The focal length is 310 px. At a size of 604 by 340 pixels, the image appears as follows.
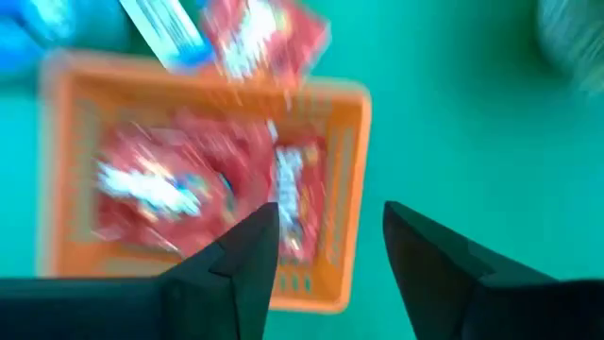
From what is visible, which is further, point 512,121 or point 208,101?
point 512,121

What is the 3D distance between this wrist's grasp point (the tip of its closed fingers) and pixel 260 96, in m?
0.075

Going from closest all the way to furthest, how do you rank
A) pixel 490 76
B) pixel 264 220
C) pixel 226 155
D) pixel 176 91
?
1. pixel 264 220
2. pixel 176 91
3. pixel 226 155
4. pixel 490 76

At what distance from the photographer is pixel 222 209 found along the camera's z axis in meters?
0.173

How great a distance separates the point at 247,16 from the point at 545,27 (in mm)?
189

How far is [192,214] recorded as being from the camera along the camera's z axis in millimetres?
172

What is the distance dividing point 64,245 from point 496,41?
0.934ft

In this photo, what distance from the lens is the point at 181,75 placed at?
0.465 feet

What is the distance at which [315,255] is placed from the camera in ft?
0.605

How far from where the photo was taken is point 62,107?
0.140 m

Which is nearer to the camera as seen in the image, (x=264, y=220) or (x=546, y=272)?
(x=264, y=220)

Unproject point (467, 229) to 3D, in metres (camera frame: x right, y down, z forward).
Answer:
(0.119, 0.042, 0.216)

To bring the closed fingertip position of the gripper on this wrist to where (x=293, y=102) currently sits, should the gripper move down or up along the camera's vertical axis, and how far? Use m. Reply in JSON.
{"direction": "up", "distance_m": 0.052}

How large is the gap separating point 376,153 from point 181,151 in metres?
0.124

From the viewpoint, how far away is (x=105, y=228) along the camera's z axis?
0.557 ft

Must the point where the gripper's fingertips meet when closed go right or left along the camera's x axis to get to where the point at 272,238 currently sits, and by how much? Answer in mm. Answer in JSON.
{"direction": "left", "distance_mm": 19}

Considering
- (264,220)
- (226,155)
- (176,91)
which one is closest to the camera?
(264,220)

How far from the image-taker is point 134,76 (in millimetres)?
141

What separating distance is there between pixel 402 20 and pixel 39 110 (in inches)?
9.67

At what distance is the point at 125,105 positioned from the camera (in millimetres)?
172

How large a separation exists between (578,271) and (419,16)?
0.216 meters

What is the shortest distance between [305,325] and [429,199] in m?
0.125

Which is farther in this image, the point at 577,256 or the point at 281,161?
the point at 577,256

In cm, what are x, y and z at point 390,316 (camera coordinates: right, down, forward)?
(6.5, 10.5, 21.9)

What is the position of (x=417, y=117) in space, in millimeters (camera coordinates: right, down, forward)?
(80, -36, 209)

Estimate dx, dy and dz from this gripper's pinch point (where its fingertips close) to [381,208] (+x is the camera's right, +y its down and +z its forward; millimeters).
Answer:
(46, 8, 103)

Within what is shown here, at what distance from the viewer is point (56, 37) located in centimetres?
17.9
